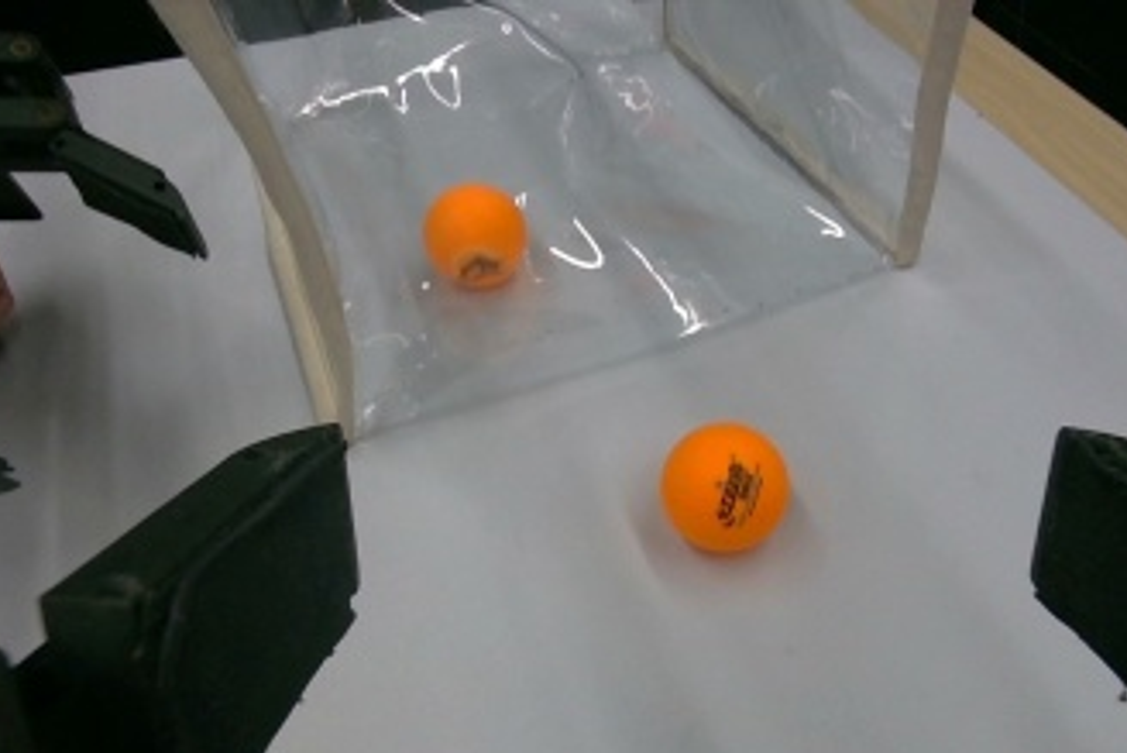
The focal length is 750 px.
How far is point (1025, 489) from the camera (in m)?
0.256
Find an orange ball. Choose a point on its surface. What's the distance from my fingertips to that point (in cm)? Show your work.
Where the fingertips would meet: at (689, 454), depth ≈ 11.2 cm
Orange ball: at (726, 472), depth ≈ 21.7 cm
Forward = object depth - fingertip depth = 21.7 - 11.2 = 10.5 cm
Right of the fingertips ≈ 1.9 cm
Down from the fingertips ≈ 1.1 cm
Straight-line distance = √(forward² + right² + down²) = √(10.5² + 1.9² + 1.1²) = 10.7 cm
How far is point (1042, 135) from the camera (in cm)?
40.7
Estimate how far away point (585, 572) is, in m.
0.237
